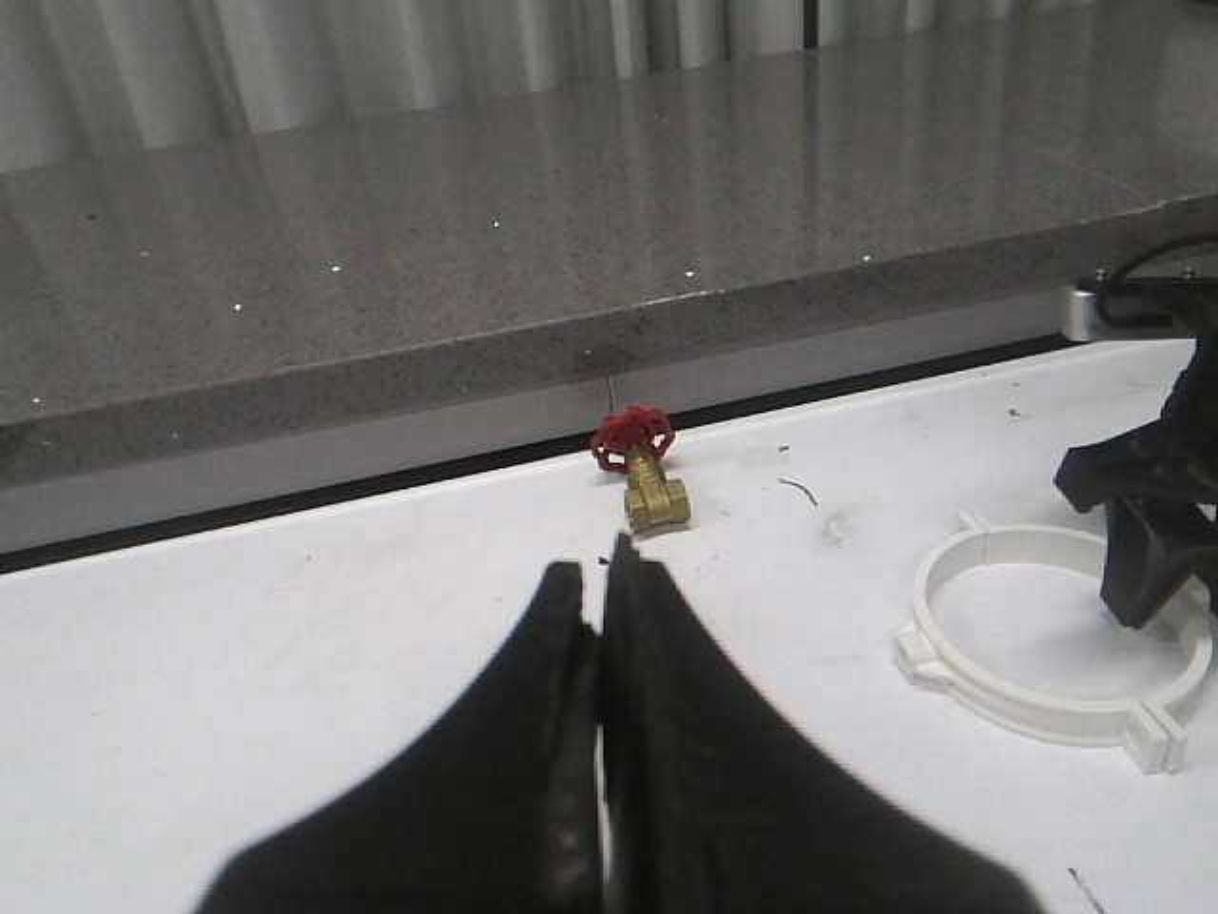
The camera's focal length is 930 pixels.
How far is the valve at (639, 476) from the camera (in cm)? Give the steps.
True size ≈ 7.3 cm
Opposite edges: (626, 409), (650, 527)
Size in pixels = √((650 - 626)² + (527 - 409)²) = 120 px
Depth = focal length · true size / size in pixels = 930 · 7.3 / 120 = 56.6 cm
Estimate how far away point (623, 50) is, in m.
1.11
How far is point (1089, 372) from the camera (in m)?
0.62
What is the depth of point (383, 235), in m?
0.73
